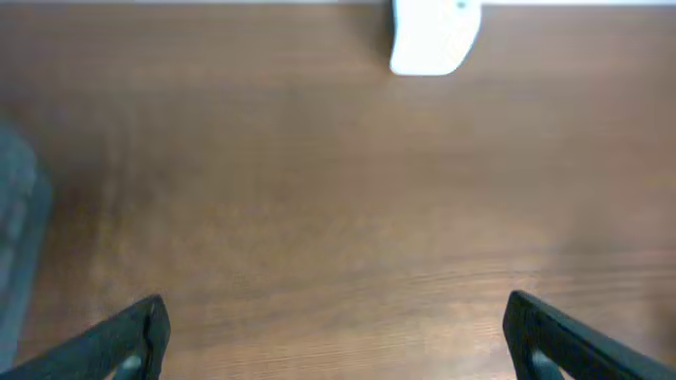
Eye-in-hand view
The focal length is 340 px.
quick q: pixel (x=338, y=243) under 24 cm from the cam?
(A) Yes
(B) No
B
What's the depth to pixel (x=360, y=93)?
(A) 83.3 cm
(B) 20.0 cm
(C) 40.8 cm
C
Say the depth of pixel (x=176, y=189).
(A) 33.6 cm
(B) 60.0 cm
A
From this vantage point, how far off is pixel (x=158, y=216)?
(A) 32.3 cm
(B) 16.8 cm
A
